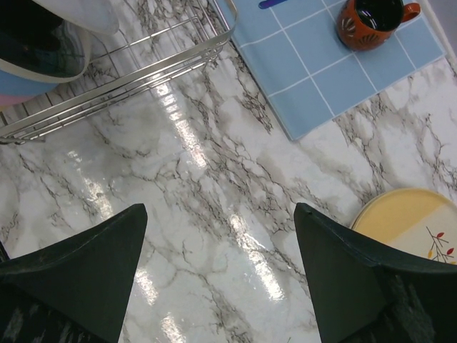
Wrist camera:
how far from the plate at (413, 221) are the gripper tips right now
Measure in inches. 15.1 inches from the fingertips.
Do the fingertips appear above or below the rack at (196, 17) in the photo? The fingertips appear below the rack at (196, 17) in the photo.
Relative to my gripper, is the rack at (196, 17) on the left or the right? Left for the rack.
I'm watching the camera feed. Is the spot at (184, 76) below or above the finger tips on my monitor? In the image, the spot at (184, 76) is above the finger tips.
